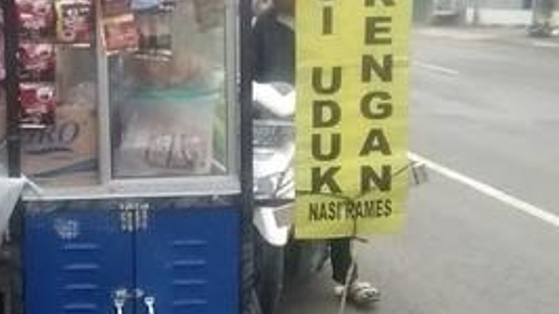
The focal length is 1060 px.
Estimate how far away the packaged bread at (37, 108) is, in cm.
338.5
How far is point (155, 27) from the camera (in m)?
3.541
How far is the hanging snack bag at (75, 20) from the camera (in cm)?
331.1
